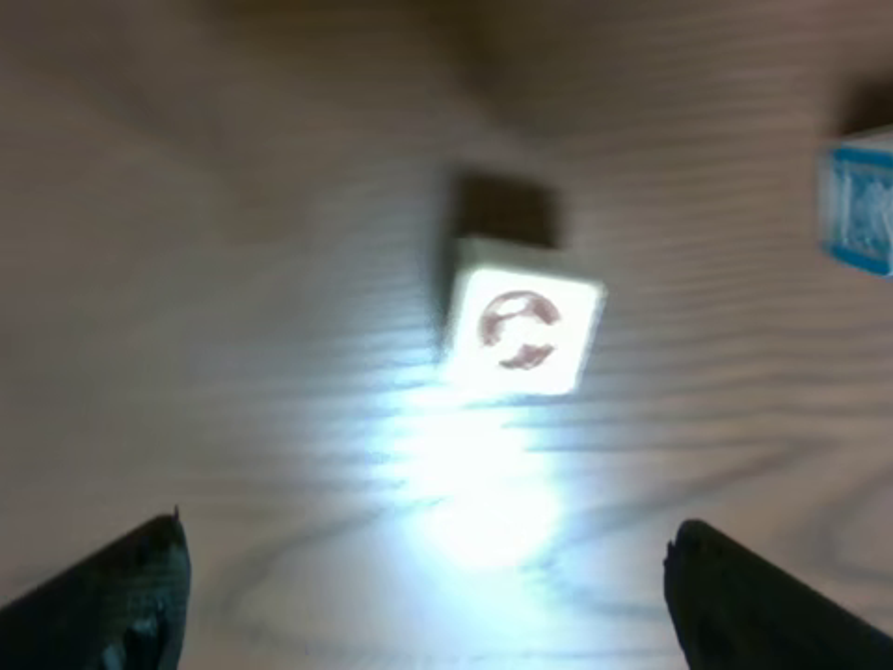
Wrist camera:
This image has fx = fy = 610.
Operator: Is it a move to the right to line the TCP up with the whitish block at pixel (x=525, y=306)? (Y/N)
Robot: Y
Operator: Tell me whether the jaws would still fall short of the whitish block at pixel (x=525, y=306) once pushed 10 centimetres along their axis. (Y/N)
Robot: N
